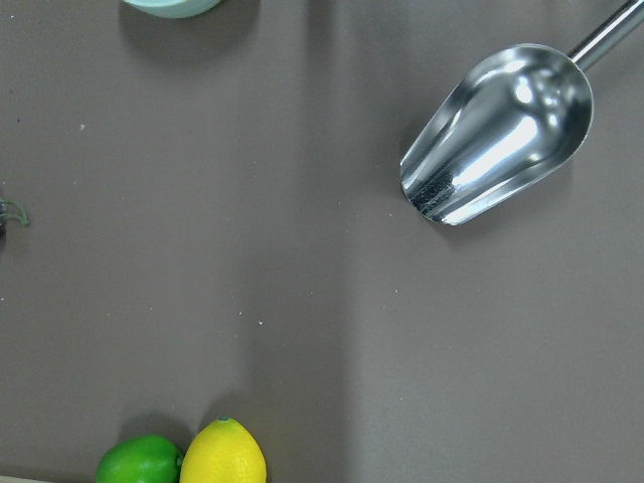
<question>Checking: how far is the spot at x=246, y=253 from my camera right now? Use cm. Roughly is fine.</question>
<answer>approx. 40 centimetres</answer>
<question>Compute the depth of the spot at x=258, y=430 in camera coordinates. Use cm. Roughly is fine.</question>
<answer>approx. 39 centimetres</answer>
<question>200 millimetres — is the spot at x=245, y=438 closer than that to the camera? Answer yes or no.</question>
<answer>no</answer>
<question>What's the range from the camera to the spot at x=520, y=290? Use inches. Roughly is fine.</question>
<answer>approx. 14 inches</answer>
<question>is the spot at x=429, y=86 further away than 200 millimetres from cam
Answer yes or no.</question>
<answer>yes</answer>
